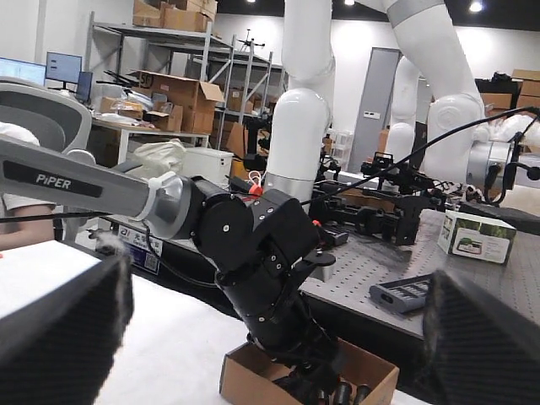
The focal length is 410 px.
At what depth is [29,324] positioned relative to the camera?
8.0 cm

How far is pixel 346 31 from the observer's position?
18.583 feet

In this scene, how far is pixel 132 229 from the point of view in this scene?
82.7cm

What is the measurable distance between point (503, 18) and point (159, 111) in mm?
4100

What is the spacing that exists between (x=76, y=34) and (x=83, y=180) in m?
4.454

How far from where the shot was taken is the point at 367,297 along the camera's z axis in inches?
26.29

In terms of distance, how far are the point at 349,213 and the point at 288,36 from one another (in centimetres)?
50.1

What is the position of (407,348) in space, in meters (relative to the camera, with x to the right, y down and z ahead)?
(0.186, 0.231, 0.576)

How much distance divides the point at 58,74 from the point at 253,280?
412.5cm

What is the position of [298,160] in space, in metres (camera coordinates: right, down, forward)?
(0.041, -0.041, 0.737)

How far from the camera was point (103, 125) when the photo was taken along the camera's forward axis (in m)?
3.498

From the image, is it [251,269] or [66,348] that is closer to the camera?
[66,348]

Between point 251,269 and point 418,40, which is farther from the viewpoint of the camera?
point 418,40

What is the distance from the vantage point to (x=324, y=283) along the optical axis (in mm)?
695

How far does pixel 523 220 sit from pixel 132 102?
3.247 m

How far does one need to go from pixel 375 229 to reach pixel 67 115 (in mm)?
1316

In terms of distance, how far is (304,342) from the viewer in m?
0.424

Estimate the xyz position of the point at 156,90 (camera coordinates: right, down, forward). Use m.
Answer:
(-1.214, -0.942, 4.162)

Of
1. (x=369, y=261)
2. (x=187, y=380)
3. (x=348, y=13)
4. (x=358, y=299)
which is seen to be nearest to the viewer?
(x=187, y=380)

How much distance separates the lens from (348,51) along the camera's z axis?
5692 millimetres

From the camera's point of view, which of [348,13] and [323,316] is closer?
[323,316]

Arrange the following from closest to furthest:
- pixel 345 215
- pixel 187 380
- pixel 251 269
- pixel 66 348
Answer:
pixel 66 348
pixel 251 269
pixel 187 380
pixel 345 215

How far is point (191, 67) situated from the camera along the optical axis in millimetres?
5057
